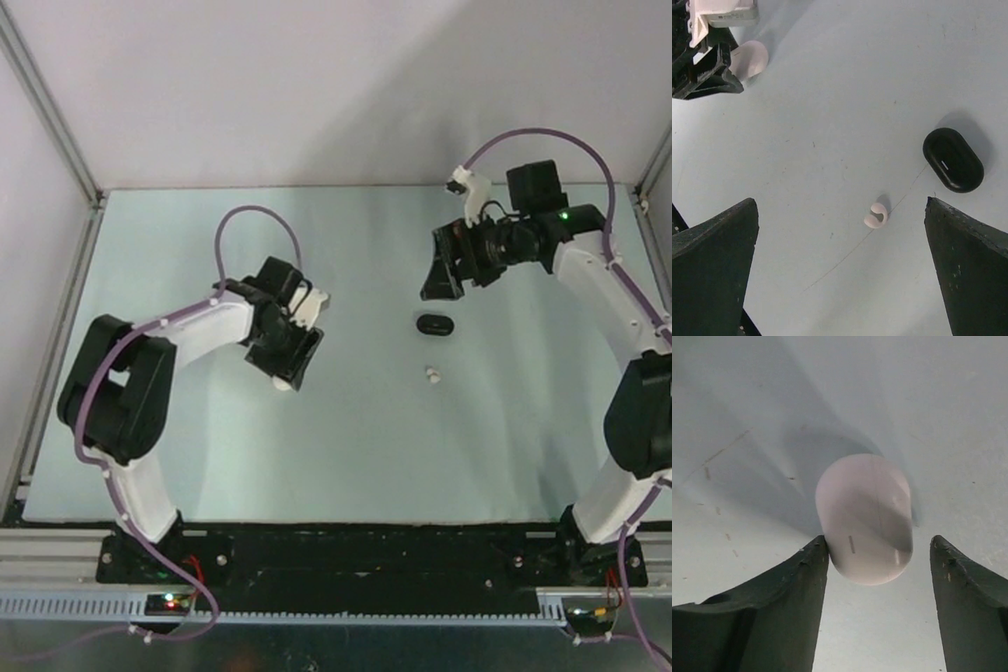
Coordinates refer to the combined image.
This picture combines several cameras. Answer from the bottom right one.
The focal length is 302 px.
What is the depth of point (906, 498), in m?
0.138
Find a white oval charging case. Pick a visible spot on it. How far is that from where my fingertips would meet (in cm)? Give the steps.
Where the fingertips would meet: pixel (879, 543), depth ≈ 14.9 cm
White oval charging case: pixel (864, 518), depth ≈ 12.9 cm
Ahead = object depth - fingertip depth = 12.9 - 14.9 = -2.0 cm
Right of the fingertips ≈ -0.6 cm
Down from the fingertips ≈ -1.3 cm
Straight-line distance = √(ahead² + right² + down²) = √((-2.0)² + (-0.6)² + (-1.3)²) = 2.5 cm
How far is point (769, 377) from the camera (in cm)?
11.1
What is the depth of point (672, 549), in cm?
14.9
